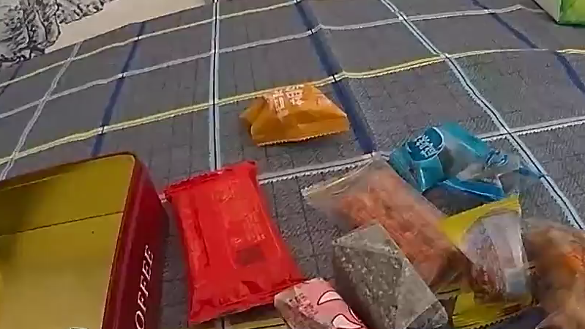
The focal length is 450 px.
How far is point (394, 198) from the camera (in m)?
0.22
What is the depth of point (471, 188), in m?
0.22
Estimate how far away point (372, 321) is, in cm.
16.9
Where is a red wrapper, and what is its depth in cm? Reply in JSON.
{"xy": [233, 246], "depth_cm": 22.3}
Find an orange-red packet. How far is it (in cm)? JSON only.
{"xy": [286, 113], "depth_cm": 28.4}
